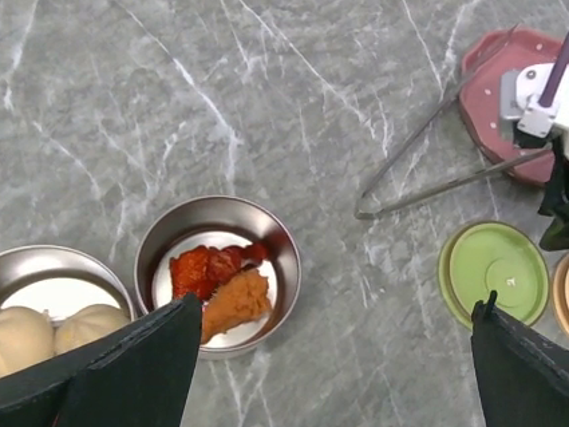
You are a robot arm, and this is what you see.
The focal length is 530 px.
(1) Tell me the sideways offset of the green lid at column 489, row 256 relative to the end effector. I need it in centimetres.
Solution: right by 13.0 centimetres
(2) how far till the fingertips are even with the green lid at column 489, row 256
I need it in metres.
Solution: roughly 0.234 metres
